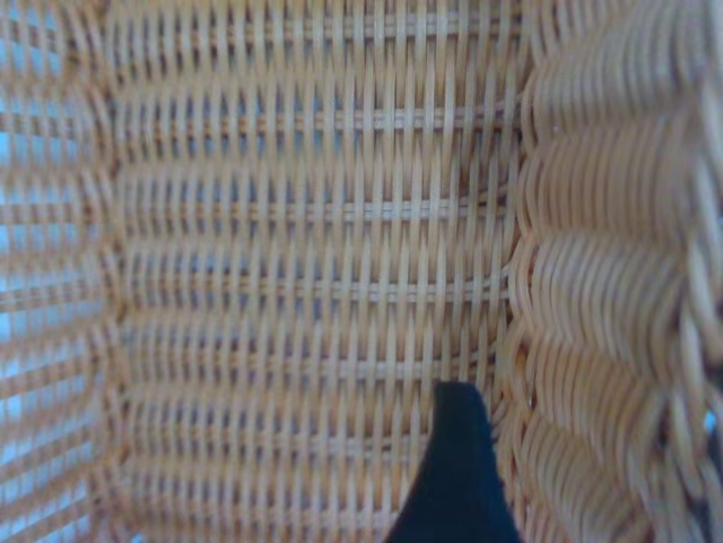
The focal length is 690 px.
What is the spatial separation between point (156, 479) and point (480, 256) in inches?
5.03

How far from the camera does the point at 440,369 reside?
0.205 metres

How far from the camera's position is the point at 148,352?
224 mm

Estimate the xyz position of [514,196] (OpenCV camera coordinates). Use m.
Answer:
(0.041, -0.024, 0.194)

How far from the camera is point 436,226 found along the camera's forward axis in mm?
199

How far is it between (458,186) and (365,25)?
0.170ft

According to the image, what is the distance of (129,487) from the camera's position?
23.0 cm

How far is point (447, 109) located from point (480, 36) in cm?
2.1

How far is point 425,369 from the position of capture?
206mm

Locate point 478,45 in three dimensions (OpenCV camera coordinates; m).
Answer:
(0.030, -0.064, 0.190)

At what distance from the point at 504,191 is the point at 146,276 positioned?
0.114m

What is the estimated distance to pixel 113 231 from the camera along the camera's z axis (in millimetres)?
217

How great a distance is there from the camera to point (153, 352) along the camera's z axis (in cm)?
22.3

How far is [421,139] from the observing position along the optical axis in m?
0.196

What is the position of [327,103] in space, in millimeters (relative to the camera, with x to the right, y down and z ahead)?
(-12, -51, 199)

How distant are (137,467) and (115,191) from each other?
0.090 metres

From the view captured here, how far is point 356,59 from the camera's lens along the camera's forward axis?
0.642 feet

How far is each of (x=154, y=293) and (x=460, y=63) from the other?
4.59 inches
